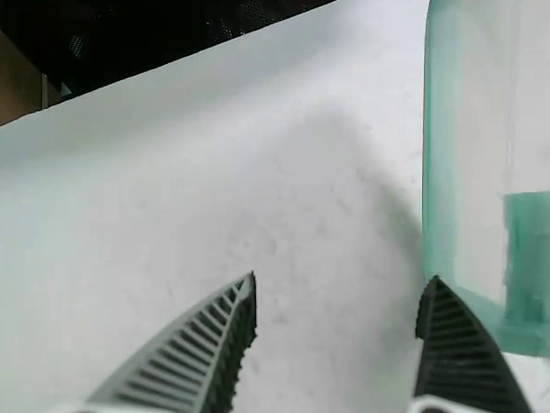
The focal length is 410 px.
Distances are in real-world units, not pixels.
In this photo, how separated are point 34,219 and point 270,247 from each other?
0.709ft

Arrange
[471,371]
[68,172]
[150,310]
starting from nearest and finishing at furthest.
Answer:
[471,371] → [150,310] → [68,172]

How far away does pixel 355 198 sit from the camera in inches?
12.26

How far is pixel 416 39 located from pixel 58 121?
14.69 inches

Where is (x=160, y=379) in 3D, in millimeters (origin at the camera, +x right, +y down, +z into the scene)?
(-24, 36, 86)

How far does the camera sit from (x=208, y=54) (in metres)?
0.441

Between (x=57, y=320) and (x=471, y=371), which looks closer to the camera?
(x=471, y=371)

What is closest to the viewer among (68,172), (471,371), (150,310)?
(471,371)

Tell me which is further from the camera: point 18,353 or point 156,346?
point 18,353

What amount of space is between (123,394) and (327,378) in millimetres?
182

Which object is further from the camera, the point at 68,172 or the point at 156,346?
the point at 68,172

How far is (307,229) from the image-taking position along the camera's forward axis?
0.304 meters

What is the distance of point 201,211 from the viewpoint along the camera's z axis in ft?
1.090

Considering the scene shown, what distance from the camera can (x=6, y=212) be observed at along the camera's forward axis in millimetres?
370

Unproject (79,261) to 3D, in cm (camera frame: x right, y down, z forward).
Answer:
(-15.5, 4.4, 32.6)

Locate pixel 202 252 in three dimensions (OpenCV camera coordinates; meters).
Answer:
(-0.055, 0.035, 0.310)

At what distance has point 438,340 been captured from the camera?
98 mm

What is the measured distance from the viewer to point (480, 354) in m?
0.093

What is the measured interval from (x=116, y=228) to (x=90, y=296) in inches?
2.30

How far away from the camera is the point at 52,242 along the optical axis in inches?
13.49

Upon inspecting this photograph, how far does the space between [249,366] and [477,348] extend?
184 millimetres

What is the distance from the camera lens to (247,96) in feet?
1.314

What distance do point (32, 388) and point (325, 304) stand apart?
0.204 meters
